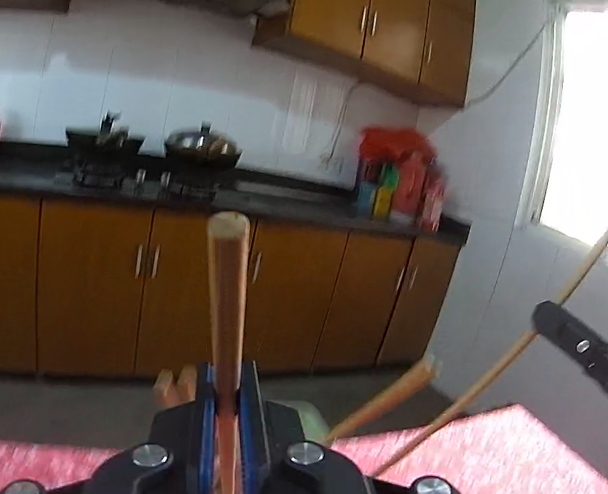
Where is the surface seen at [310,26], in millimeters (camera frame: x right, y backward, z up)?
(61, -1571, 924)

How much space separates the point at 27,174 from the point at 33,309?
481 mm

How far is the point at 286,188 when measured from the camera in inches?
83.51

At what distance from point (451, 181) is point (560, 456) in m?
1.774

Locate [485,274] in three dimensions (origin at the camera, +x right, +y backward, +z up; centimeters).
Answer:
(92.3, -195.3, -12.2)

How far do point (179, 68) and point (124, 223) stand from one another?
34.23 inches

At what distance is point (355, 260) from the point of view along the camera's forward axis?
1764 mm

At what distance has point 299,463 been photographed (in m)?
0.073

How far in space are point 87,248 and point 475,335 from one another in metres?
1.808

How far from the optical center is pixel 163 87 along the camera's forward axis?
5.574ft

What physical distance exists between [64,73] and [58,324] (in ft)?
3.541

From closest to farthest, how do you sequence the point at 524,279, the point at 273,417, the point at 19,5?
the point at 273,417 → the point at 19,5 → the point at 524,279

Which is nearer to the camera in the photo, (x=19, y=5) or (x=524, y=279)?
(x=19, y=5)

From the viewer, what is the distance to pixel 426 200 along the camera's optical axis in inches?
80.59

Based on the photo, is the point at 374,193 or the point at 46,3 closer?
the point at 46,3

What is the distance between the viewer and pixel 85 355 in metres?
1.318

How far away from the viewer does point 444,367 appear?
210.2 cm

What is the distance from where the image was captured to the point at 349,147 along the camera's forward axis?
2.252 metres

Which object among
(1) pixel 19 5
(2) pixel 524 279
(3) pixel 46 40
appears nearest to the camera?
(1) pixel 19 5

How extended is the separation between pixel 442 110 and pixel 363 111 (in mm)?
488

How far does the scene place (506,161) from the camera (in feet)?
6.163

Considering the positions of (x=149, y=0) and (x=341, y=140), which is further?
(x=341, y=140)

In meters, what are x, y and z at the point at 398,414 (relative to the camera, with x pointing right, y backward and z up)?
(0.466, -1.787, -0.760)
